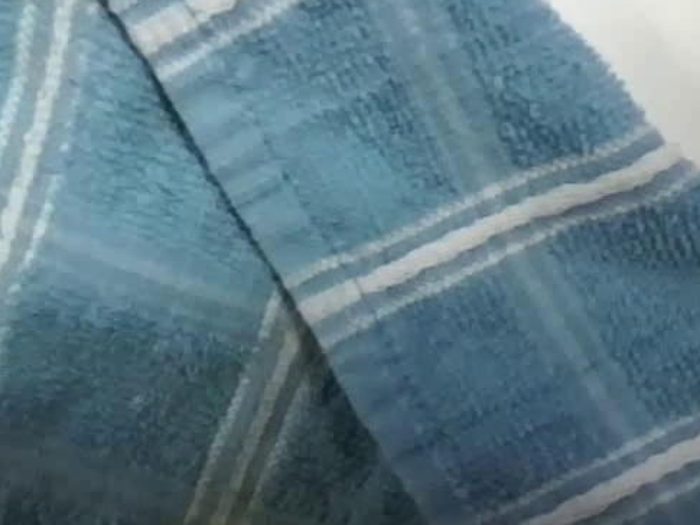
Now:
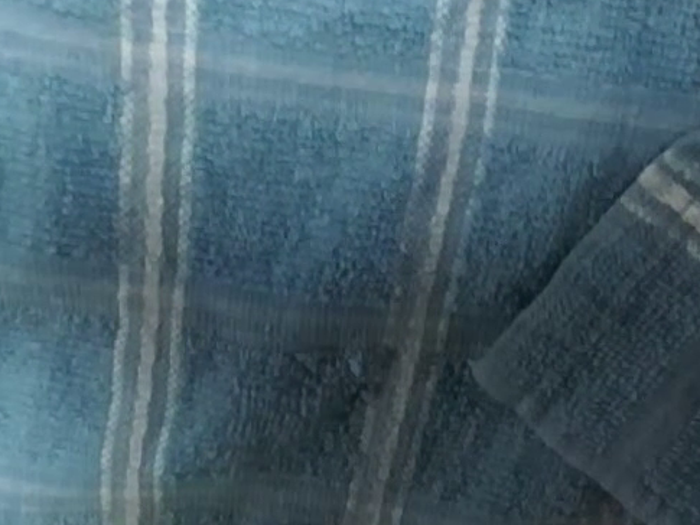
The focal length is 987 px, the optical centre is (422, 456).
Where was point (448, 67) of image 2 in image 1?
out of view
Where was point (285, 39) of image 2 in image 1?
out of view
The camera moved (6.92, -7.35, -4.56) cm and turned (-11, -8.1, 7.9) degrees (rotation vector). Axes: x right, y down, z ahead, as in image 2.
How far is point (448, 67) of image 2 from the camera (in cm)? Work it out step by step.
Match in image 1: out of view, so can't triangulate
Depth by eye ~ 19.7 cm
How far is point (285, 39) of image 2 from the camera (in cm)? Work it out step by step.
Match in image 1: out of view, so can't triangulate
Depth by eye ~ 19.5 cm
